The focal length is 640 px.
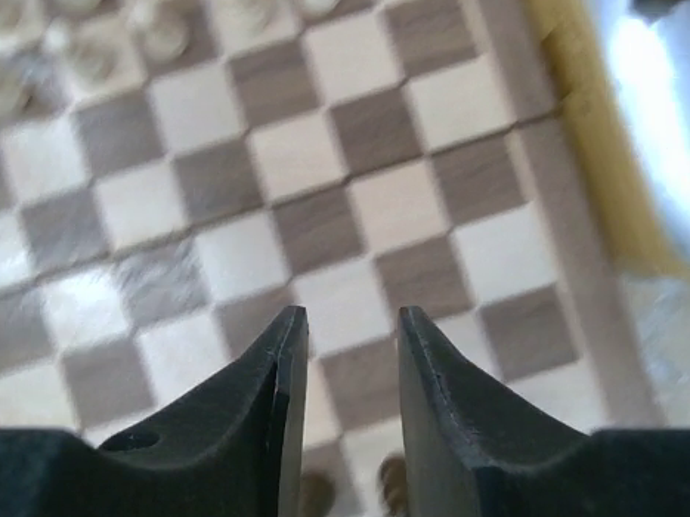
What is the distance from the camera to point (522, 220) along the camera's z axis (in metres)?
0.232

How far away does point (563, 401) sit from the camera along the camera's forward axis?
23.0 centimetres

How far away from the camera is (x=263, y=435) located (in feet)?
0.274

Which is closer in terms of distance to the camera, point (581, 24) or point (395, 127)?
point (581, 24)

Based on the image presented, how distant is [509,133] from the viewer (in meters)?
0.233

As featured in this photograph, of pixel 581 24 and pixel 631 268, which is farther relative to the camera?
pixel 631 268

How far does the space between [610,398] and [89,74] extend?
22.6 centimetres

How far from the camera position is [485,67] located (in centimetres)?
23.4

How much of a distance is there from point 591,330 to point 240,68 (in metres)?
0.161

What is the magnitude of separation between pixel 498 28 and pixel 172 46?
12.1 cm

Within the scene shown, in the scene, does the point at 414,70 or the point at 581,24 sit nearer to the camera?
the point at 581,24

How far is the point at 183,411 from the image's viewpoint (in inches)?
3.39

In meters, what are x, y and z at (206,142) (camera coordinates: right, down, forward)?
(-0.051, -0.043, 0.239)

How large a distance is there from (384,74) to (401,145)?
27mm

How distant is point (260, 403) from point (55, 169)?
189 millimetres

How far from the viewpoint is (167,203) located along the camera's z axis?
24.0 centimetres

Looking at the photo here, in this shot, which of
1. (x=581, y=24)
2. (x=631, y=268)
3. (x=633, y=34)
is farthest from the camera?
(x=633, y=34)

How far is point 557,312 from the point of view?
0.758 ft

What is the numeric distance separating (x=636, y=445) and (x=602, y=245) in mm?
213

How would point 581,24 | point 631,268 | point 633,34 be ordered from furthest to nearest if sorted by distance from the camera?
1. point 633,34
2. point 631,268
3. point 581,24

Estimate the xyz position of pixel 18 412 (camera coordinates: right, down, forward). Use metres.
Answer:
(-0.122, 0.058, 0.241)

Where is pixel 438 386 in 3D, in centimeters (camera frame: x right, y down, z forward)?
(1.4, 1.9, 9.4)

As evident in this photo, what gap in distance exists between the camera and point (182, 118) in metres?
0.240
